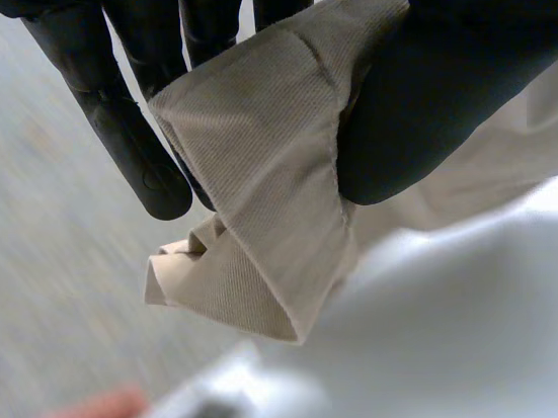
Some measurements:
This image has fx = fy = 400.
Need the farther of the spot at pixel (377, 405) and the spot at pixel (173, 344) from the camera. spot at pixel (173, 344)
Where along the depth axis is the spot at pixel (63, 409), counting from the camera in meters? 0.513
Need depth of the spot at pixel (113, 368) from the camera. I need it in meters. 0.533
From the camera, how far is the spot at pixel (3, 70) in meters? 0.507
